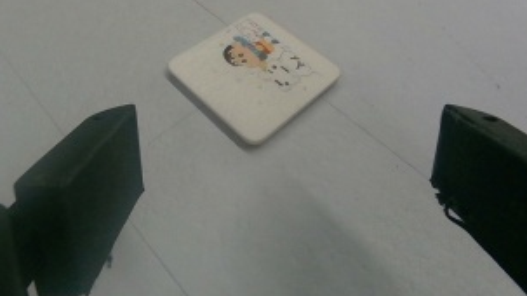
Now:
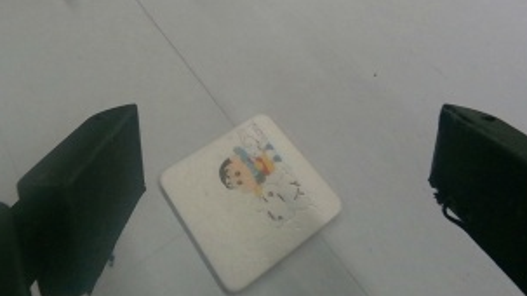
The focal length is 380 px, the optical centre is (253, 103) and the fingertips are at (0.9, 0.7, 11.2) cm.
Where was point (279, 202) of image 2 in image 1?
[283, 72]
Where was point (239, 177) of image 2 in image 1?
[243, 57]
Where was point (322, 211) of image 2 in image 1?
[324, 76]
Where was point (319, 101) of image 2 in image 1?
[303, 4]
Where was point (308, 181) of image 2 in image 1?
[307, 56]
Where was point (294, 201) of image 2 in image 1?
[297, 70]
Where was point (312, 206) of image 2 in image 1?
[314, 73]
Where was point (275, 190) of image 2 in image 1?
[278, 64]
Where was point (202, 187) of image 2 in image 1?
[210, 67]
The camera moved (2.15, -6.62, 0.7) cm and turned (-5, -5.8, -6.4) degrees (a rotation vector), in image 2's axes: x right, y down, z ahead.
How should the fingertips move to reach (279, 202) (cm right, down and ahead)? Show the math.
In image 1: (283, 72)
Lens distortion: small
Corrected for the turn = (283, 72) rotated by (5, 5.8, 6.4) degrees = (328, 43)
Shift in y = 43 − 202 = -159 px
Pixels from centre = 43 − 103 = -60 px
Depth = (focal length × move down − pixels from centre × move ahead) / shift = (380 × (-6.62) − (-60) × 0.7) / (-159) = (-2515.6 − (-42)) / (-159) = -2473.6 / (-159) = 15.6 cm
Right of the camera = (x − centre x) × depth / focal length = (279 − 253) × 15.6 / 380 = 1.1 cm
Down from the camera = (y − centre y) × depth / focal length = (202 − 103) × 15.6 / 380 = 4.1 cm
Offset = (right, down, depth) − fingertips = (1.1, 4.1, 15.6) − (0.9, 0.7, 11.2) = (0.2, 3.4, 4.4) cm
Between the fingers? no
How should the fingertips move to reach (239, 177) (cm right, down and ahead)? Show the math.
In image 1: (243, 57)
Lens distortion: small
Corrected for the turn = (243, 57) rotated by (5, 5.8, 6.4) degrees = (289, 24)
Shift in y = 24 − 177 = -153 px
Pixels from centre = 24 − 103 = -79 px
Depth = (focal length × move down − pixels from centre × move ahead) / shift = (380 × (-6.62) − (-79) × 0.7) / (-153) = (-2515.6 − (-55.3)) / (-153) = -2460.3 / (-153) = 16.1 cm
Right of the camera = (x − centre x) × depth / focal length = (239 − 253) × 16.1 / 380 = -0.6 cm
Down from the camera = (y − centre y) × depth / focal length = (177 − 103) × 16.1 / 380 = 3.1 cm
Offset = (right, down, depth) − fingertips = (-0.6, 3.1, 16.1) − (0.9, 0.7, 11.2) = (-1.5, 2.4, 4.9) cm
Between the fingers? no
